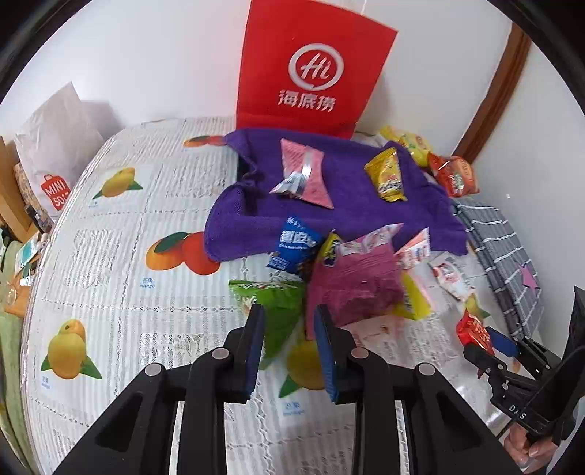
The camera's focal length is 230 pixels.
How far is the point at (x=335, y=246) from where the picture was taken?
0.192 m
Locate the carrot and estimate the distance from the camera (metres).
There isn't a carrot in this view.
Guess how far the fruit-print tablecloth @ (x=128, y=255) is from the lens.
0.191 m
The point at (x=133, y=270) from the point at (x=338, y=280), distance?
0.195 m
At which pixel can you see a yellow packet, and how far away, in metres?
(x=384, y=175), 0.301 m
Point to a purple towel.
(x=347, y=204)
